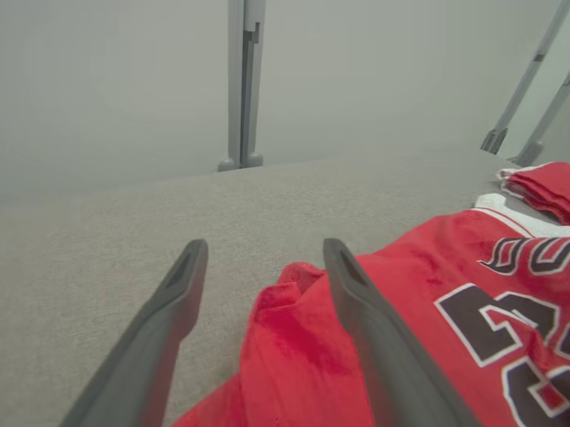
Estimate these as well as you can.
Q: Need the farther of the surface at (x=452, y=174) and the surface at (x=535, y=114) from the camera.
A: The surface at (x=535, y=114) is deeper.
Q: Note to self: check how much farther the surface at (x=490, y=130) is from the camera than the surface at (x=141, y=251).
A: 85.8 cm, approximately.
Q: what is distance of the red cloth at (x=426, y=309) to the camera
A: The depth is 17.3 cm.
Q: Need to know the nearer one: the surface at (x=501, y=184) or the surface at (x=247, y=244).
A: Going with the surface at (x=247, y=244).
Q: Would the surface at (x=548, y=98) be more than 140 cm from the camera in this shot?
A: nope
